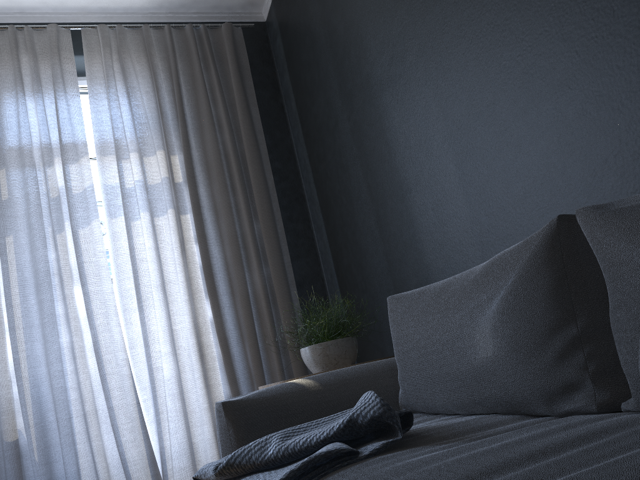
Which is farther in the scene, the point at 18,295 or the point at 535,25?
the point at 18,295

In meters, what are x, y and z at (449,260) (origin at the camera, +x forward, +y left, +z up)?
(2.03, -0.47, -0.04)

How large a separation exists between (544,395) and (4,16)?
3.51m

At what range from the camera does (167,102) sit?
3.17m

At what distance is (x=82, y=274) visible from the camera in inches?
107

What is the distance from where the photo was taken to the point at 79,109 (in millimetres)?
3029

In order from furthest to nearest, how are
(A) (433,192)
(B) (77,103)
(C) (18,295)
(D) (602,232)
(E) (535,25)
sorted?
1. (B) (77,103)
2. (C) (18,295)
3. (A) (433,192)
4. (E) (535,25)
5. (D) (602,232)

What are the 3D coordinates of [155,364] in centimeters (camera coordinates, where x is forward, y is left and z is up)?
(272, 81, -57)

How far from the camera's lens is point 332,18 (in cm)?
270

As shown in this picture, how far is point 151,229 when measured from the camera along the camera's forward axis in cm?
295

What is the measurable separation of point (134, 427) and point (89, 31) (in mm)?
2190

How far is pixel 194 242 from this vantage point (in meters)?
2.95

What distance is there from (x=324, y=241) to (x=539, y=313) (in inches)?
86.8

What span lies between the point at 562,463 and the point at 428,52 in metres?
1.58

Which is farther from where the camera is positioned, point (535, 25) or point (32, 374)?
point (32, 374)

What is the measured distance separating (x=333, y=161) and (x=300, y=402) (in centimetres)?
155

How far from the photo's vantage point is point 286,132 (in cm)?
354

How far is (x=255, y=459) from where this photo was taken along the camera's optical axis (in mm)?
1307

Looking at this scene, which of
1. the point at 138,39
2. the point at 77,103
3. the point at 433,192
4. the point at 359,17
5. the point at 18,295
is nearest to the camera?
the point at 433,192

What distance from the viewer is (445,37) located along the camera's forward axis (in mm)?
1859

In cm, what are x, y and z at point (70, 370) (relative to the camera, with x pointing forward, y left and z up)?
(262, 118, -58)

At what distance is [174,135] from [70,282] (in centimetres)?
100

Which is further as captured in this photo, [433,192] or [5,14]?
[5,14]
